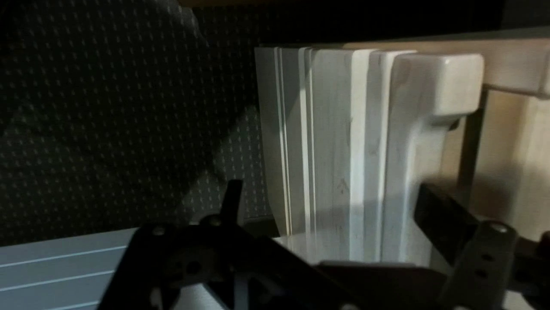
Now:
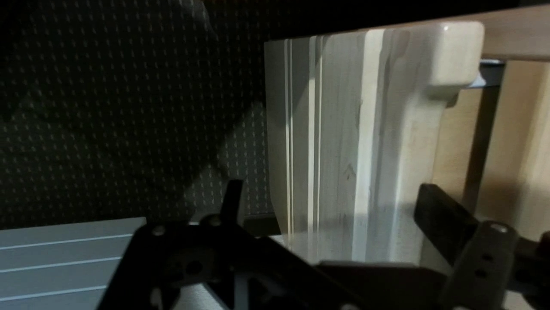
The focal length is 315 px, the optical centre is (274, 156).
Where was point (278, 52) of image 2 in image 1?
[268, 60]
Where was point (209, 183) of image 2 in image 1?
[206, 188]
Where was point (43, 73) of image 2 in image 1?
[34, 88]
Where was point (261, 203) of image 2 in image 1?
[259, 206]
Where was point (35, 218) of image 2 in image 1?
[34, 232]
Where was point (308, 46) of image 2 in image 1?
[297, 58]
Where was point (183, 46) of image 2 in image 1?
[174, 54]
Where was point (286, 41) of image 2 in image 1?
[276, 50]
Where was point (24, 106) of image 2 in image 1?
[17, 121]
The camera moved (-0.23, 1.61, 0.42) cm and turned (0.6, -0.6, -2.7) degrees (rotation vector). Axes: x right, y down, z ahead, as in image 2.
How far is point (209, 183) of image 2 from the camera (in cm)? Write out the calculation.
Match in image 1: (206, 188)
Lens distortion: small
With the camera's turn undone = (206, 188) rotated by (-0.6, 0.6, 2.7) degrees = (208, 188)
Disparity in y = 188 - 183 = 5 px, too small to triangulate
Depth by eye ≈ 90.9 cm
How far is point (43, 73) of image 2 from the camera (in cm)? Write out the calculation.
Match in image 1: (34, 88)
Lens distortion: small
With the camera's turn undone = (34, 88) rotated by (-0.6, 0.6, 2.7) degrees = (43, 81)
Disparity in y = 81 - 73 = 8 px, too small to triangulate
Depth by eye ≈ 75.5 cm
